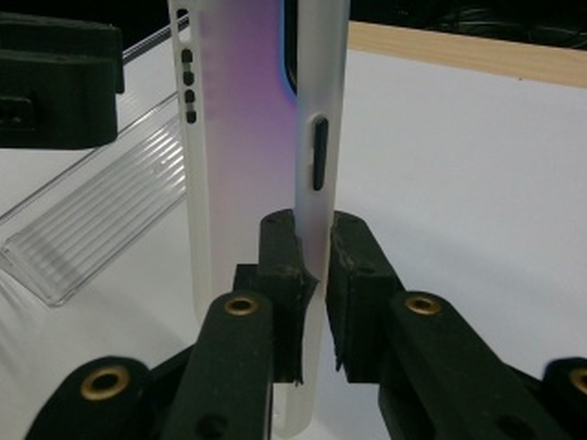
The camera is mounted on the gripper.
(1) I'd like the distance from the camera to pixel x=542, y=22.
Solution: 1481 mm
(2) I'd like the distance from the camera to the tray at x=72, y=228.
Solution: 287 mm
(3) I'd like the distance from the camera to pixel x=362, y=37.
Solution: 447 mm
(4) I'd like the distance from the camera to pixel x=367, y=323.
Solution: 77 mm
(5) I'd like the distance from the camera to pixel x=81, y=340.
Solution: 225 mm
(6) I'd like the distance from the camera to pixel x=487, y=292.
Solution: 208 mm
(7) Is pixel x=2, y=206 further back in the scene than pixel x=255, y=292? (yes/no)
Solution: yes
